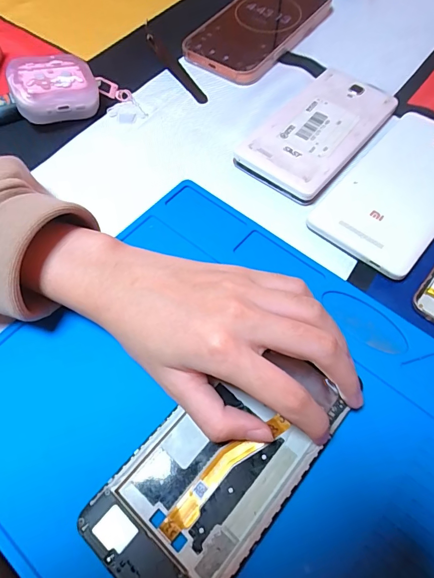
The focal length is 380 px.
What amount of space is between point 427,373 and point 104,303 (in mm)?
185

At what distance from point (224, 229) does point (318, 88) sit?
0.539 feet

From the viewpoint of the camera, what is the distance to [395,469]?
19.4 cm

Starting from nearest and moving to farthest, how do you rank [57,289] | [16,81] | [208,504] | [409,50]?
[208,504]
[57,289]
[16,81]
[409,50]

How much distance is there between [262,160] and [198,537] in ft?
0.788

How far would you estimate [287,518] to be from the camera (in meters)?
0.184

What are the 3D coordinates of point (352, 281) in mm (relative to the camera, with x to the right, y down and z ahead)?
(89, -5, 247)

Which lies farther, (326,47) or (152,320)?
(326,47)

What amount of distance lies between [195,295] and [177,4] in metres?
0.389

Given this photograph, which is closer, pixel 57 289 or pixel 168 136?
pixel 57 289

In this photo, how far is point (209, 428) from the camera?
0.181 m

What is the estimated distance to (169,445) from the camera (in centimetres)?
19.6

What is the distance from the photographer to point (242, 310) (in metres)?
0.178

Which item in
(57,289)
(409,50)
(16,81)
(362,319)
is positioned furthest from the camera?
(409,50)

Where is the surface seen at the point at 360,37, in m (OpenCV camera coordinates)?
(0.145, -0.255, 0.382)

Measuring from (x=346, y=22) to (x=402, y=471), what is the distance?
0.424m

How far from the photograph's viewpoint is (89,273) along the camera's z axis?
8.02 inches

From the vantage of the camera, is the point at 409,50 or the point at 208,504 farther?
the point at 409,50

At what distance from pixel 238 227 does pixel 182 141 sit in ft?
0.332

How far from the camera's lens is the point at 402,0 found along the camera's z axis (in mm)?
410

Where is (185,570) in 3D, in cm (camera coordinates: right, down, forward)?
(-1.4, 12.7, 17.0)

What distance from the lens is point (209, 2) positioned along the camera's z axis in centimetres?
42.4

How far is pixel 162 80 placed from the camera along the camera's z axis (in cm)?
35.0
